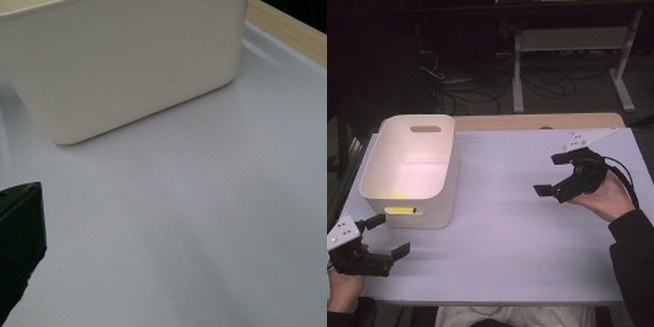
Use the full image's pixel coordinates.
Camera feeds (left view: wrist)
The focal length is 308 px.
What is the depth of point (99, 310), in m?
0.22
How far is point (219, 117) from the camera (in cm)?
34.3
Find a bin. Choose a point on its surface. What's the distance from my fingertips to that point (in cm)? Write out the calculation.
Where the fingertips would meet: at (187, 187), depth ≈ 11.2 cm
Bin: at (110, 64), depth ≈ 27.7 cm
Forward = object depth − fingertip depth = 27.7 − 11.2 = 16.5 cm
Right of the fingertips ≈ -5.6 cm
Down from the fingertips ≈ -10.1 cm
Total distance = √(forward² + right² + down²) = √(16.5² + (-5.6)² + (-10.1)²) = 20.1 cm
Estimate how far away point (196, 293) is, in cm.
22.4
